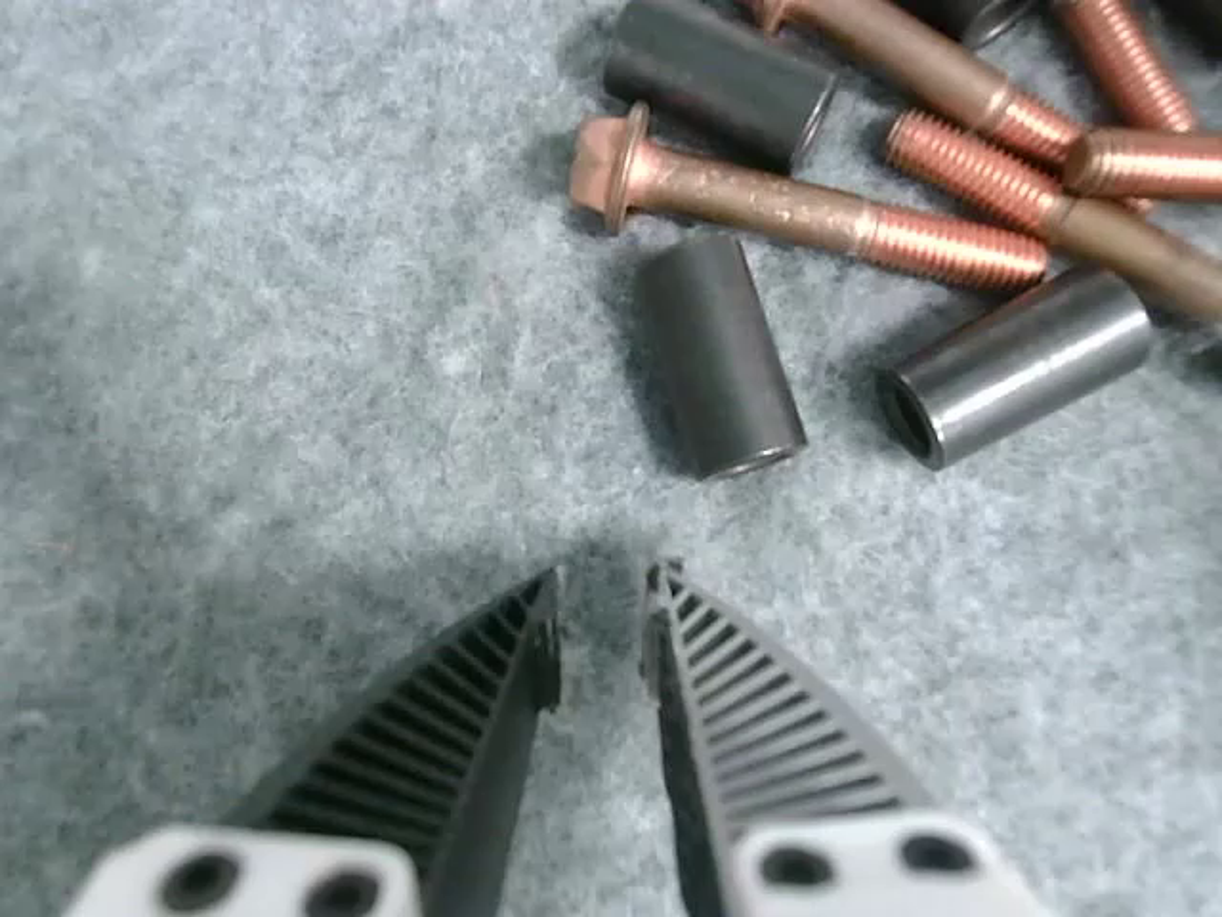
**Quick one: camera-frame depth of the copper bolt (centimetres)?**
12.9 centimeters.

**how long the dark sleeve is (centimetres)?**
3.5 centimeters.

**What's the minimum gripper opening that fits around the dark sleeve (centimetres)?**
1.8 centimeters.

